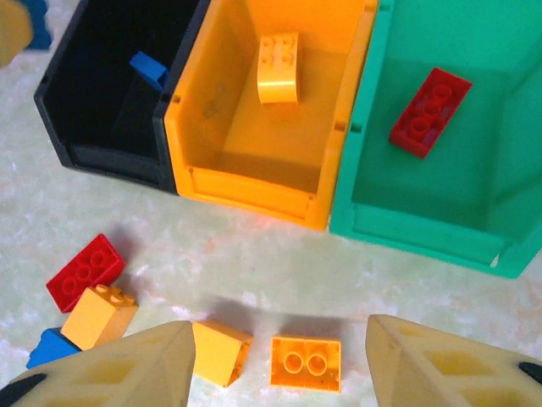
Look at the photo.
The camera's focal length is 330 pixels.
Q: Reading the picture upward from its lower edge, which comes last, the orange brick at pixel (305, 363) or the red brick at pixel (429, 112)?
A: the red brick
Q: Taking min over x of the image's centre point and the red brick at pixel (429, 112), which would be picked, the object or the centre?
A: the centre
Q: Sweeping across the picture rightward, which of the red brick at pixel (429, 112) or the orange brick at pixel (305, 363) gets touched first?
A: the orange brick
